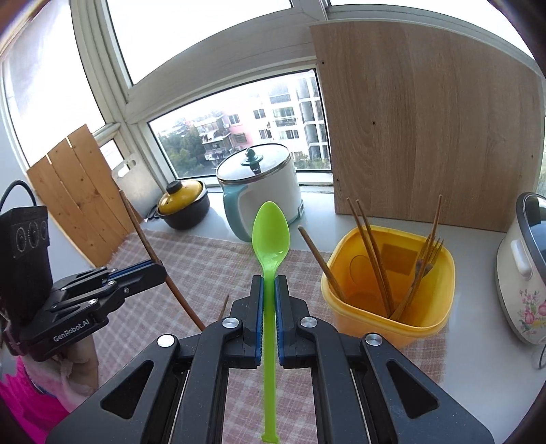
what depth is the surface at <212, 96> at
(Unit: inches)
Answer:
~19.9 in
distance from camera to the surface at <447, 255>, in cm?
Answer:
~16.9 cm
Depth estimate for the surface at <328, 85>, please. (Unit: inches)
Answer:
~12.2 in
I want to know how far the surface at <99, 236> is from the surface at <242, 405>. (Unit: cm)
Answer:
~67.4 cm
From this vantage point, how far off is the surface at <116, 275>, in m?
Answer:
~0.142 m
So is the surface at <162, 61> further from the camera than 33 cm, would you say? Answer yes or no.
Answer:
yes
